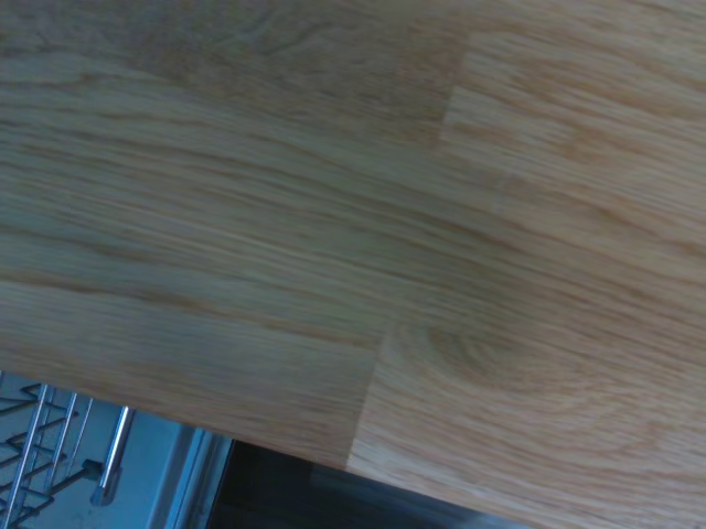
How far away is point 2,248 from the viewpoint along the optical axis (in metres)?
0.21

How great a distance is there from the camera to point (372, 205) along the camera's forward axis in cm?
21.0

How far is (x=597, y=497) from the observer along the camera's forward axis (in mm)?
208

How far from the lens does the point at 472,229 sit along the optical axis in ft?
0.69

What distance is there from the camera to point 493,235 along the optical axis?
21.0 centimetres
